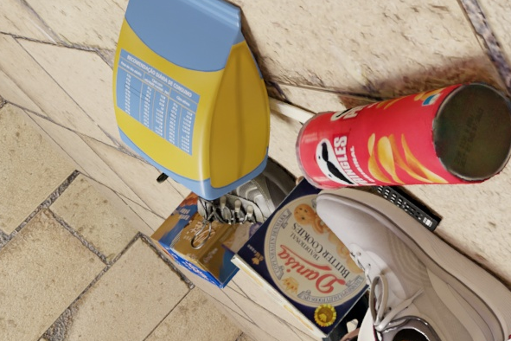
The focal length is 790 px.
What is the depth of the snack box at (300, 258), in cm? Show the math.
Edge pixels: (268, 219), (358, 301)
Physical size ≈ 14.4 cm
Apparent size = √((358 − 268)² + (301 − 219)²) = 122 px
Distance from the camera = focal length × physical size / apparent size = 790 × 14.4 / 122 = 93.2 cm
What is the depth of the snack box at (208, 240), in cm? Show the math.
Edge pixels: (158, 227), (238, 270)
Physical size ≈ 14.0 cm
Apparent size = √((238 − 158)² + (270 − 227)²) = 91 px
Distance from the camera = focal length × physical size / apparent size = 790 × 14.0 / 91 = 121.5 cm
